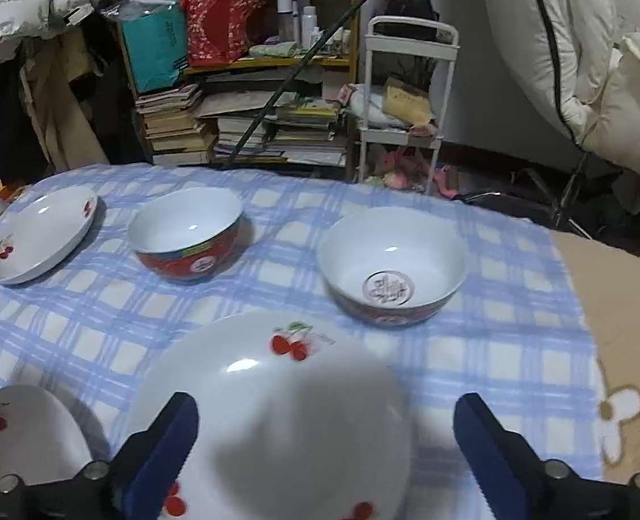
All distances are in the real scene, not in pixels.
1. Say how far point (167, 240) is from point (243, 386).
Straight line: 17.5cm.
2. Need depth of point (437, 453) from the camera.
About 19.8cm.
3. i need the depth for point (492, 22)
Looks like 63.1cm.
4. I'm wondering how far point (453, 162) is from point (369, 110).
Roughly 61.8cm.
